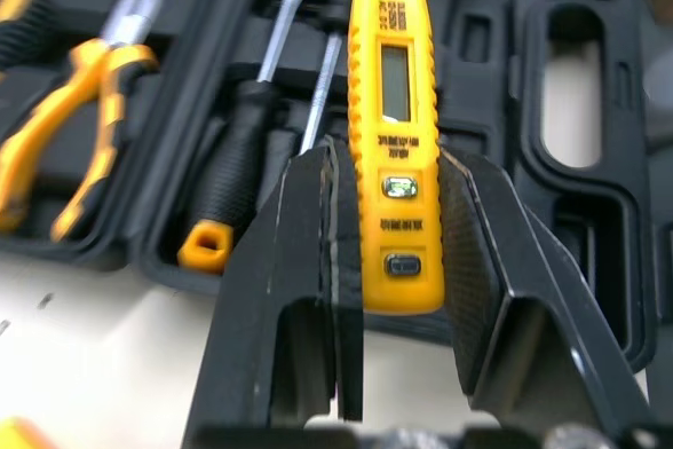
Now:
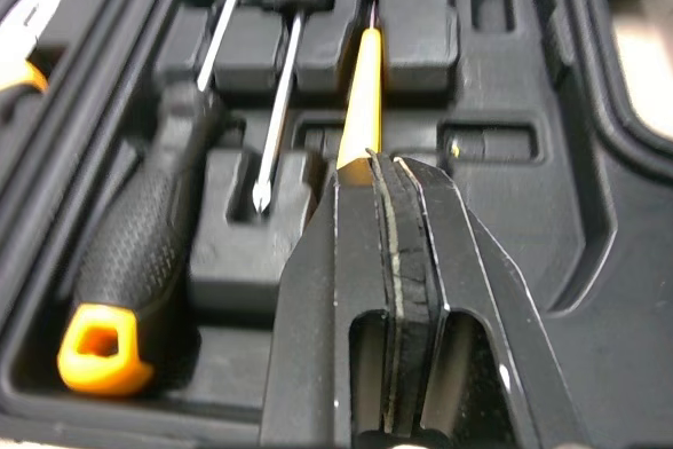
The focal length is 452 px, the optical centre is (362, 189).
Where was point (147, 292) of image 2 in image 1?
[236, 215]
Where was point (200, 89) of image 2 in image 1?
[264, 83]
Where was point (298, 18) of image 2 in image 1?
[335, 36]
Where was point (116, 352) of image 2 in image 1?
[218, 248]
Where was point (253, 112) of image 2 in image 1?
[297, 100]
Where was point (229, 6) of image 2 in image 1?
[285, 16]
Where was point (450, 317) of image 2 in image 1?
on the gripper
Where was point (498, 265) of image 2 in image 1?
on the gripper
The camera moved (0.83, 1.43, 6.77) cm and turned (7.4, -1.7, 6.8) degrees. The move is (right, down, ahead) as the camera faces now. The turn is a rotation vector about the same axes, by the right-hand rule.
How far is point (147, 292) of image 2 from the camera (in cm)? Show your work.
Match in image 1: (236, 215)
Lens distortion: small
Corrected for the turn = (236, 215) rotated by (-7.4, 1.7, -6.8) degrees = (256, 288)
Shift in x = 256 - 147 = 109 px
Pixels from centre = 256 - 362 = -106 px
Depth = (focal length * move right - pixels from centre * move ahead) / shift = (452 * 0.83 - (-106) * 6.77) / 109 = (375.16 - (-717.62)) / 109 = 1092.78 / 109 = 10.0 cm
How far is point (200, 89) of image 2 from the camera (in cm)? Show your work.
Match in image 1: (264, 83)
Lens distortion: small
Corrected for the turn = (264, 83) rotated by (-7.4, 1.7, -6.8) degrees = (272, 155)
Shift in x = 272 - 200 = 72 px
Pixels from centre = 272 - 362 = -90 px
Depth = (focal length * move right - pixels from centre * move ahead) / shift = (452 * 0.83 - (-90) * 6.77) / 72 = (375.16 - (-609.3)) / 72 = 984.46 / 72 = 13.7 cm
